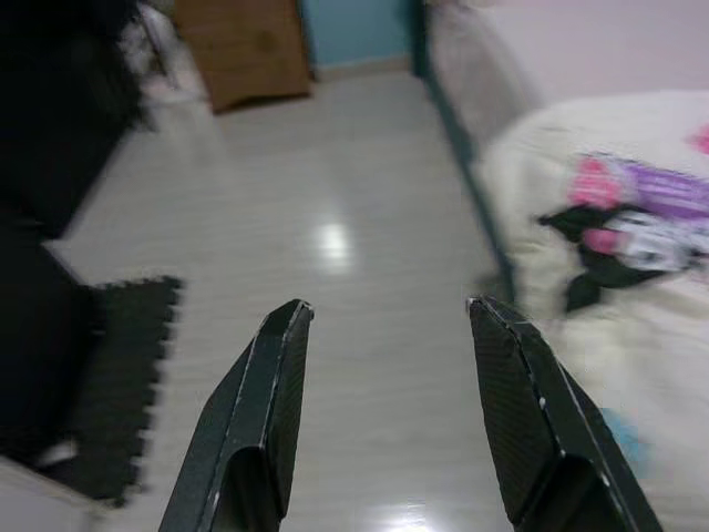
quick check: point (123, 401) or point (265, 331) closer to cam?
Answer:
Point (265, 331).
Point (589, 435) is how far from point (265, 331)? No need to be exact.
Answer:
Roughly 6 cm.
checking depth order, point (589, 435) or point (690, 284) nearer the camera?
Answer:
Point (589, 435).
